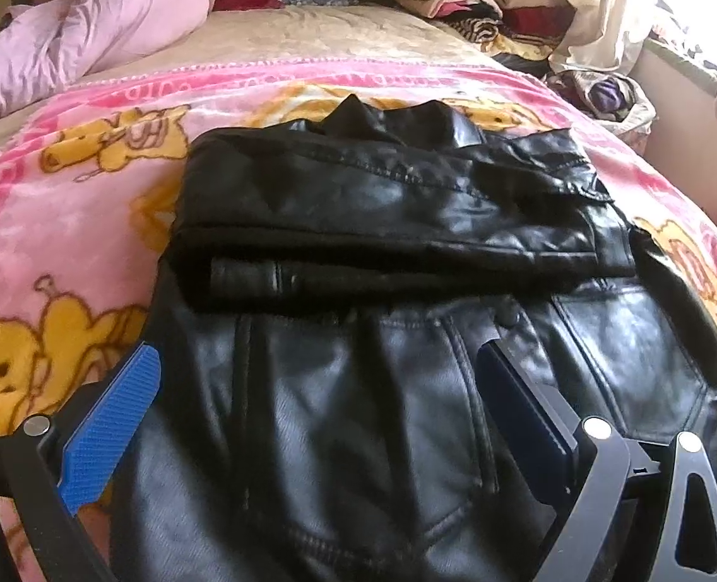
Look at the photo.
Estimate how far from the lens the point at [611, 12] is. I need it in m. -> ~1.145 m.
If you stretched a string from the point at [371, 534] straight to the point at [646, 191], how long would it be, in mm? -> ~564 mm.
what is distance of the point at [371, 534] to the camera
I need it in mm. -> ~152 mm.
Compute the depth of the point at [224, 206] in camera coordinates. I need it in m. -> ~0.255 m.
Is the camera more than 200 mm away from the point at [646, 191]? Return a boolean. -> True
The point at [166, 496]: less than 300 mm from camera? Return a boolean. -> True
